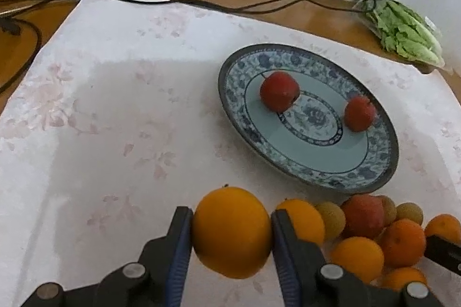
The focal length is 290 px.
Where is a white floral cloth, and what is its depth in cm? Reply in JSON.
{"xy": [116, 130], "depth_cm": 19.2}
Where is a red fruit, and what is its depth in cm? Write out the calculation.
Location: (279, 92)
Opposite edges: (265, 105), (293, 77)
Span in pixels = √((293 - 265)² + (105 - 77)²) = 40 px
Actual span ≈ 3.2 cm
Distance = focal length · actual span / span in pixels = 290 · 3.2 / 40 = 23.2 cm
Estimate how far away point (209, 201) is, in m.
0.111
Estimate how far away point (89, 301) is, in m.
0.067
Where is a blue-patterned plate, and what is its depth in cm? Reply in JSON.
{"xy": [305, 141], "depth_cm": 22.9}
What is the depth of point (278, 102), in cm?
22.8
